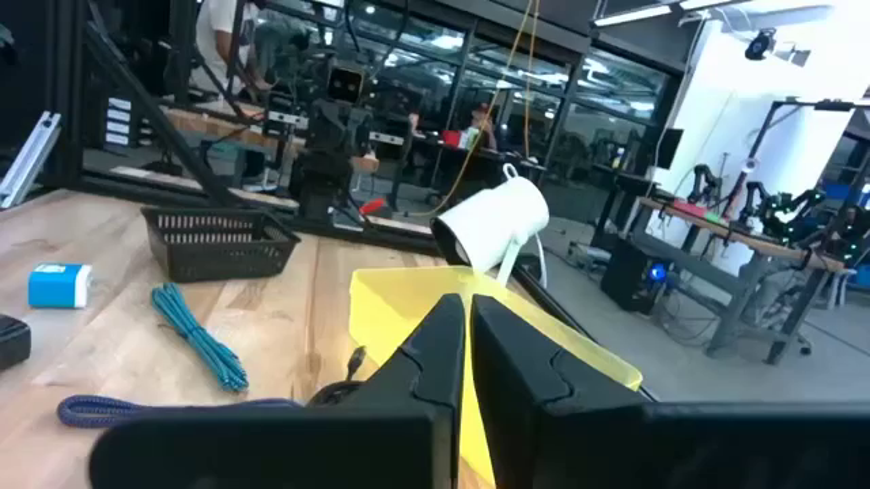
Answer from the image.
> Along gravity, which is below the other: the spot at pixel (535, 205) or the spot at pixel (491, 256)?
The spot at pixel (491, 256) is lower.
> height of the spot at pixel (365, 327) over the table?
Its height is 1.8 cm.
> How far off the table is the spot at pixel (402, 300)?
It's 2.5 cm up.
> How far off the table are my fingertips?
The tips are 20.4 cm up.
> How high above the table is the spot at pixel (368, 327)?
Its height is 2.1 cm.
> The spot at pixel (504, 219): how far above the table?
It's 12.2 cm up.
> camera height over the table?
It's 25.1 cm up.
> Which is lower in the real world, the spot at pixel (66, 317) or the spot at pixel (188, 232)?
The spot at pixel (66, 317) is lower.
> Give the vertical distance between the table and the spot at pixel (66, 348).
It's 0.0 cm up.
